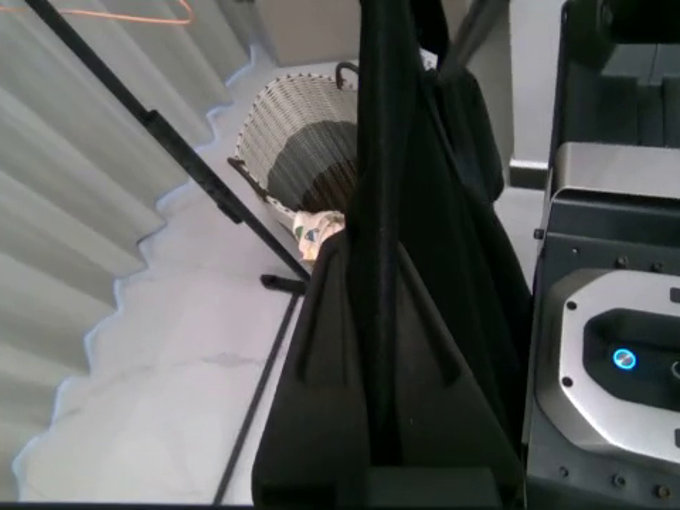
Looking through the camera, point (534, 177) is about 122.2 cm away.
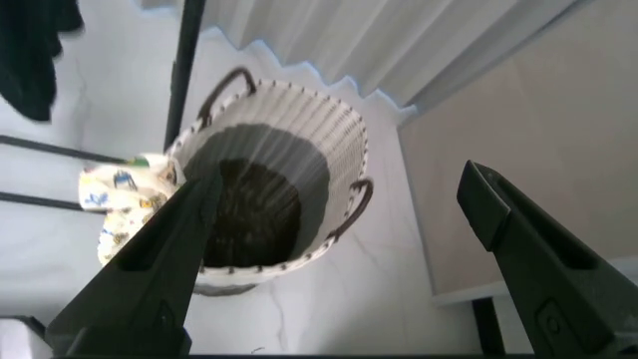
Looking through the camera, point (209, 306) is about 84.2 cm away.
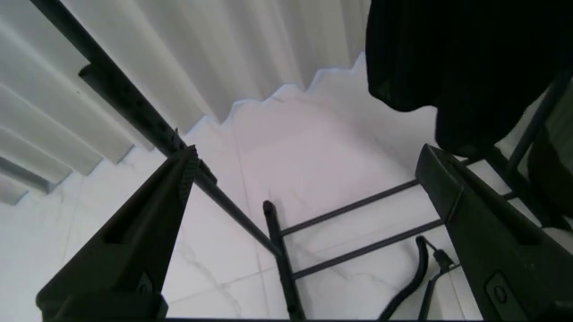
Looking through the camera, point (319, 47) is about 124.6 cm away.
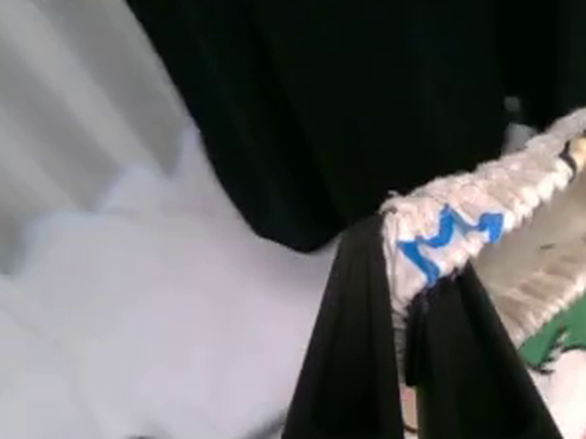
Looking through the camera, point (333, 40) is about 44.2 cm away.
